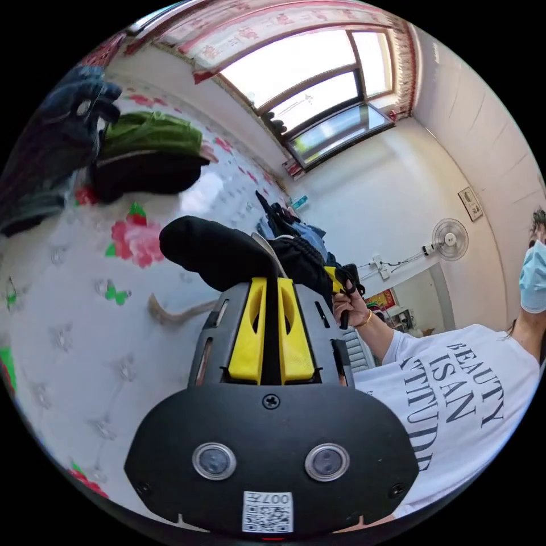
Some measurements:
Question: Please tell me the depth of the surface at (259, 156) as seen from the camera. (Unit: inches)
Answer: About 61in.

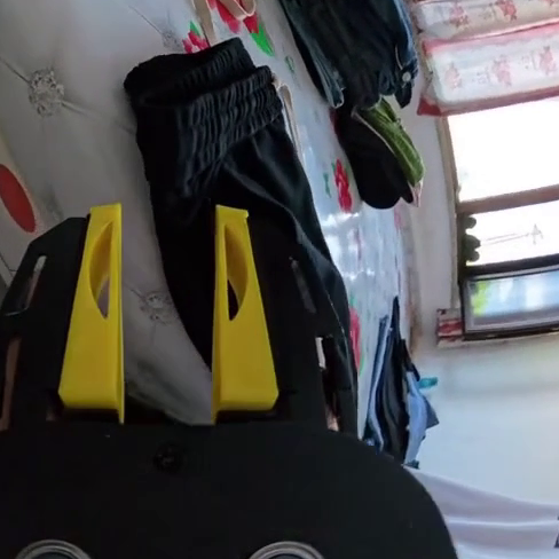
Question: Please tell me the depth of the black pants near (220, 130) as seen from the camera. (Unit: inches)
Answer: About 7in.

